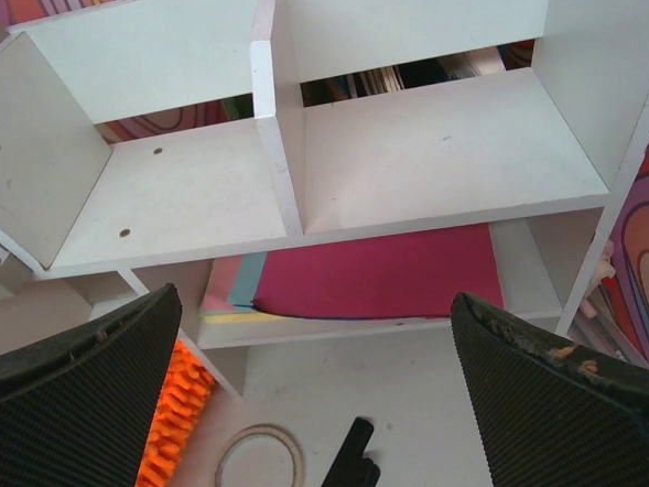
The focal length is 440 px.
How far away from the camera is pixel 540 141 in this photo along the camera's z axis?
28.7 cm

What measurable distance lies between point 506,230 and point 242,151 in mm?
249

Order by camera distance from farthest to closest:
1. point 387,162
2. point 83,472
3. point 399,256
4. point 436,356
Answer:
point 436,356, point 399,256, point 387,162, point 83,472

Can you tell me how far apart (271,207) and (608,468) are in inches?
9.91

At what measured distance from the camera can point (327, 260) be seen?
40.6cm

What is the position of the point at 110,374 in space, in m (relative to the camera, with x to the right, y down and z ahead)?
(-0.050, 0.031, 0.101)

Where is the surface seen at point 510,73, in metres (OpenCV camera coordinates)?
(0.146, -0.134, 0.343)

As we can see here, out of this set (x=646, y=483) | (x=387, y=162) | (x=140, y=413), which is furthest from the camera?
(x=387, y=162)

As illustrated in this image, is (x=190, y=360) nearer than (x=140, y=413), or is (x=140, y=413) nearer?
(x=140, y=413)

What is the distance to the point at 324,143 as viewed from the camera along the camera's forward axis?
33.3 cm

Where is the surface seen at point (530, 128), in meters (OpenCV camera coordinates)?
(0.140, -0.078, 0.298)

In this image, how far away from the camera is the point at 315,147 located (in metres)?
0.333

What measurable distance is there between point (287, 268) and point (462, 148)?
0.628ft

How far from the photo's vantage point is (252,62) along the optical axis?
0.216 metres

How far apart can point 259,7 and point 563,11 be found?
19.0 centimetres

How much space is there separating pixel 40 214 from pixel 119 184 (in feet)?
0.222

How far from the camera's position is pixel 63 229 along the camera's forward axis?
32.4cm

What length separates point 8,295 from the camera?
11.42 inches

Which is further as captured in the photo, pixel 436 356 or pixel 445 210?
pixel 436 356

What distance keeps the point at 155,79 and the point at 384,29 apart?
0.178m

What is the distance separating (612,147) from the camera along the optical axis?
0.780ft

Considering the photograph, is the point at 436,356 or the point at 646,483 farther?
the point at 436,356

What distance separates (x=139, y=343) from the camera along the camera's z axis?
0.116 metres
